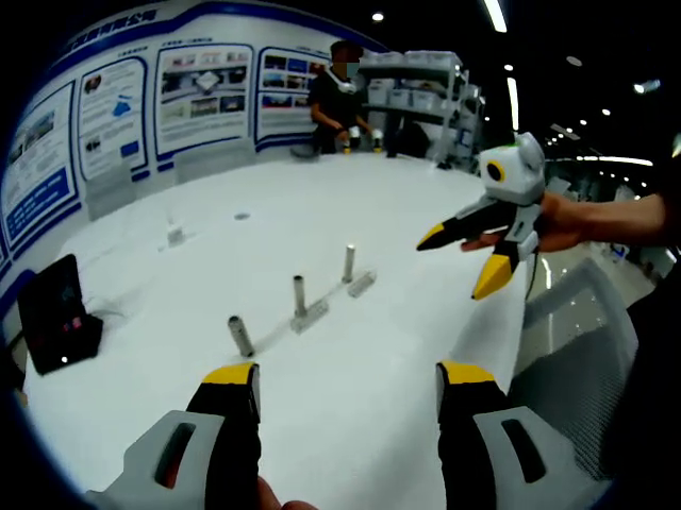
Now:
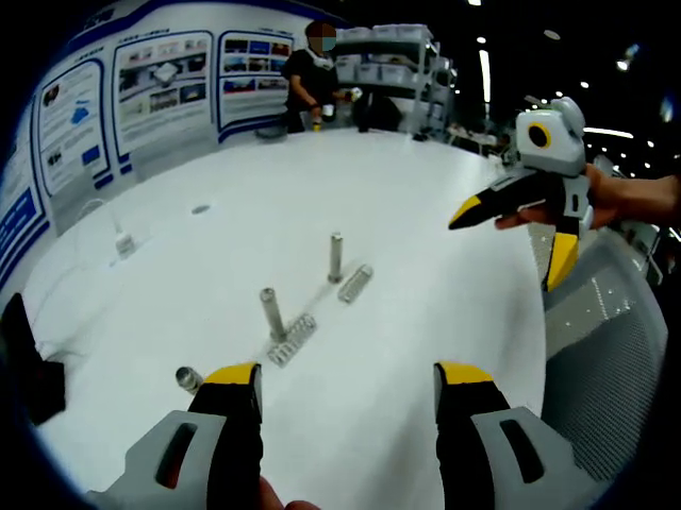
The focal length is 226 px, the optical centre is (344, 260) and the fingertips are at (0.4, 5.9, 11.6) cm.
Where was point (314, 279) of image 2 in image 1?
[331, 278]
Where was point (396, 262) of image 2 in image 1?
[399, 272]
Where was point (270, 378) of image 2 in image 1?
[291, 340]
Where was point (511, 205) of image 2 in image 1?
[473, 231]
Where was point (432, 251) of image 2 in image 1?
[428, 266]
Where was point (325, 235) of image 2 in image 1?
[343, 247]
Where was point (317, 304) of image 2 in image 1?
[331, 295]
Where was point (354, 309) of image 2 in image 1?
[360, 303]
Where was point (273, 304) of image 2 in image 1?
[301, 288]
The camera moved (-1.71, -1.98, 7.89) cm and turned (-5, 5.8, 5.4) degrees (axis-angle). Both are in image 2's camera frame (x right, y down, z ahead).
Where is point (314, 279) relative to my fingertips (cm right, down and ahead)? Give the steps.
Same point in image 1: (331, 278)
Lens distortion: too large to triangulate
Depth by eye ≈ 24.9 cm
Right of the camera = (x - centre x) · depth / focal length = (314 - 344) · 24.9 / 226 = -3.3 cm
Down from the camera = (y - centre y) · depth / focal length = (279 - 260) · 24.9 / 226 = 2.1 cm
From the fingertips = (right, down, depth) - fingertips = (-3.3, 2.1, 24.9) - (0.4, 5.9, 11.6) = (-3.7, -3.8, 13.3) cm
Between the fingers? no
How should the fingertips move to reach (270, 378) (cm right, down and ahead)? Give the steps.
Same point in image 1: (291, 340)
Lens distortion: too large to triangulate
Depth by eye ≈ 15.7 cm
Right of the camera ≈ -5.9 cm
Down from the camera ≈ 9.5 cm
From the fingertips = (right, down, depth) - fingertips = (-5.9, 9.5, 15.7) - (0.4, 5.9, 11.6) = (-6.3, 3.6, 4.1) cm
Between the fingers? no
